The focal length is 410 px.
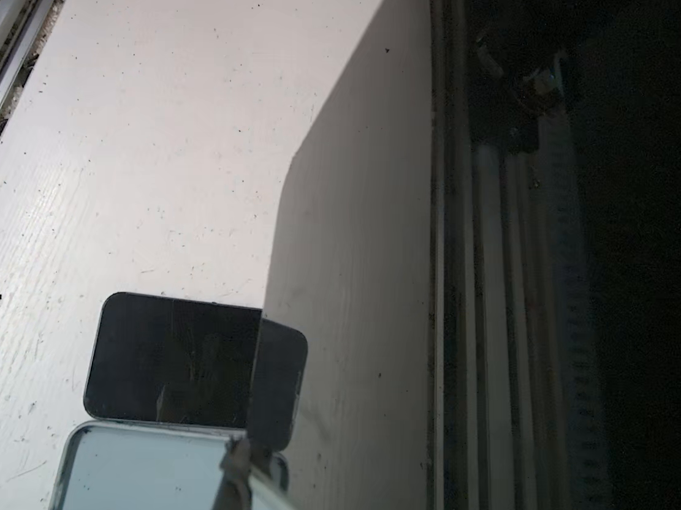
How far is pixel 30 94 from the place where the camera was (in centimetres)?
25.7

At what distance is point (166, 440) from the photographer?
0.241 m

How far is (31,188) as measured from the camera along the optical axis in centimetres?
24.3

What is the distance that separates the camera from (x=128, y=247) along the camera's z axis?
26.0 centimetres

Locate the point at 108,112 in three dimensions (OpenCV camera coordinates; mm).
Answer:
(-171, -99, 276)

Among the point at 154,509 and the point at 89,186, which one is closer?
the point at 154,509

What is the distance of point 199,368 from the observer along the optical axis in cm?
25.2

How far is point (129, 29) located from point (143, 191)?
0.438 ft

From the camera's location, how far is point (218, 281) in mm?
278

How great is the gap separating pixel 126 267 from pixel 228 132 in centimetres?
12.4

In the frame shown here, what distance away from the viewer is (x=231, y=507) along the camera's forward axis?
75 millimetres

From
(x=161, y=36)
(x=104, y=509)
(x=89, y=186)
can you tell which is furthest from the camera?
(x=161, y=36)

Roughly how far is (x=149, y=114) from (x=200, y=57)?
0.216 ft

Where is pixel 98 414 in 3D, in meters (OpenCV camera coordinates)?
(-0.140, 0.087, 0.224)

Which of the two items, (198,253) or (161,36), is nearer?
(198,253)

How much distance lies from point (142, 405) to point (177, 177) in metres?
0.146

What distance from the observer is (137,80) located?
0.291 m

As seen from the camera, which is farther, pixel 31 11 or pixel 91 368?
pixel 31 11

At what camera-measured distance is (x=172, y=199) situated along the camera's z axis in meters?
0.279

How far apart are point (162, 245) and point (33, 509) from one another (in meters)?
0.157

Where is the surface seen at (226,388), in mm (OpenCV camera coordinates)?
(-73, 78, 256)

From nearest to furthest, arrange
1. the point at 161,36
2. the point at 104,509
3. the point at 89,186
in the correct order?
the point at 104,509
the point at 89,186
the point at 161,36

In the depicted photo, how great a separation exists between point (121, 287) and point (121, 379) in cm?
5.5
